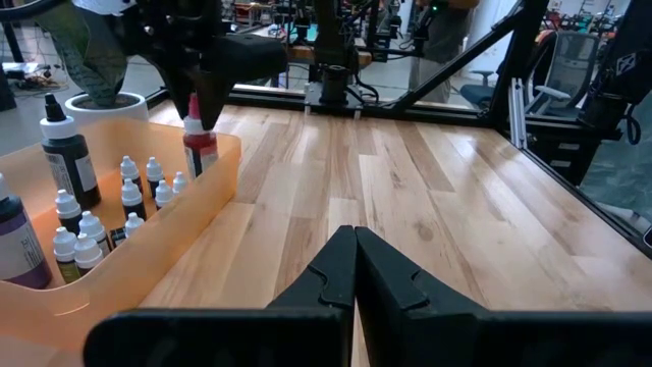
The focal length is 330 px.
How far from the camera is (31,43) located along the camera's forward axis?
3.546 meters

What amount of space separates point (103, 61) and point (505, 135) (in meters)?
0.725

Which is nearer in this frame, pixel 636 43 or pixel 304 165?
pixel 304 165

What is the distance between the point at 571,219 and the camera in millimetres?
424

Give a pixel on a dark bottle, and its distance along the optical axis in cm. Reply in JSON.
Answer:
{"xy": [62, 153], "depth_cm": 31.8}

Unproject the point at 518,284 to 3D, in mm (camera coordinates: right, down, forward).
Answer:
(178, 92, 307)

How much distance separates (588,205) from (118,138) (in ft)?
2.119

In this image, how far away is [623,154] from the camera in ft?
6.118

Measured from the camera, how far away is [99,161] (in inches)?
15.81

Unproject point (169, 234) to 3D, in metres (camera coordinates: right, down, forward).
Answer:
(-0.136, 0.041, 0.281)

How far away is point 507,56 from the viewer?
0.668 meters

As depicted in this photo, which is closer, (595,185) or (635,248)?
(635,248)

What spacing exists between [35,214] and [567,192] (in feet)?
2.228

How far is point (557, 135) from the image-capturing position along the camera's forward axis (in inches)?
28.77

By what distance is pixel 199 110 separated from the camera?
318 mm

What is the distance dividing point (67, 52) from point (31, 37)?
14.902 ft

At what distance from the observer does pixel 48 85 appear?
132.34 inches

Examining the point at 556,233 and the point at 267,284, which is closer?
the point at 267,284
